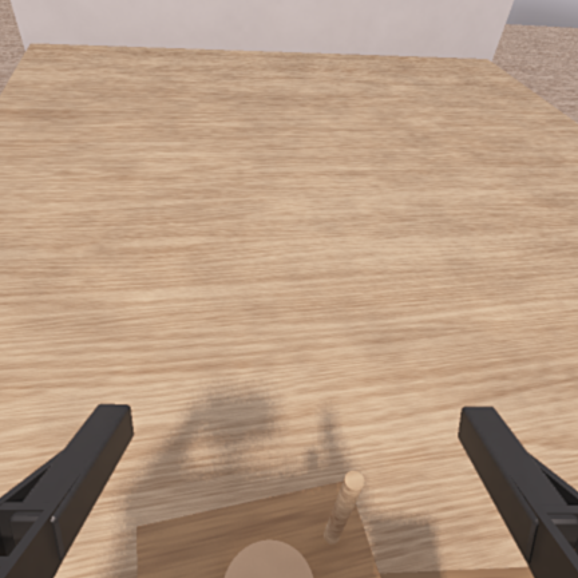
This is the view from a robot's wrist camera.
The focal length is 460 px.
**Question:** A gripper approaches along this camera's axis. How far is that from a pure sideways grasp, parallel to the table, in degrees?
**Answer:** 43°

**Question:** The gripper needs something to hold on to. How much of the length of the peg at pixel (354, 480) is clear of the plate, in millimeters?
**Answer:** 61 millimeters

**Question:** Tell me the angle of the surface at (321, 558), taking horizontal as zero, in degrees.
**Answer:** 0°

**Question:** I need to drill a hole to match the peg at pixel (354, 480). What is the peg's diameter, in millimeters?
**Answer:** 8 millimeters

